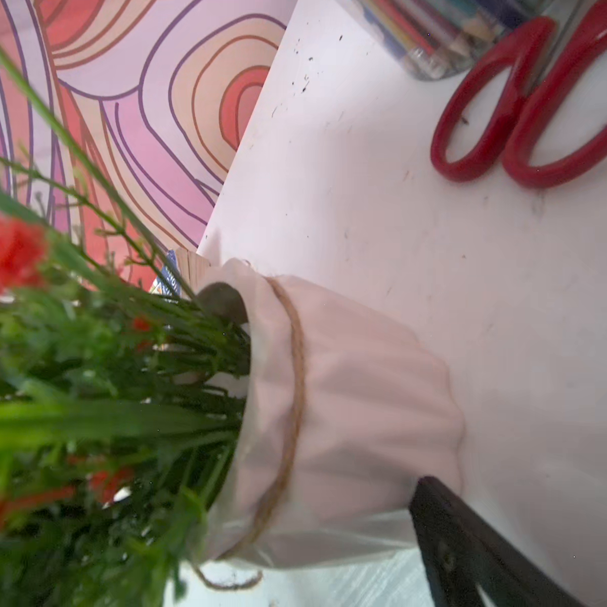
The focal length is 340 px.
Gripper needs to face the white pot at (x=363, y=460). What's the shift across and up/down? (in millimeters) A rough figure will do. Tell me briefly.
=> Just 30 mm right and 9 mm up.
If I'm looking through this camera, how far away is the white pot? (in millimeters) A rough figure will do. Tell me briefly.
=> Depth: 95 mm.
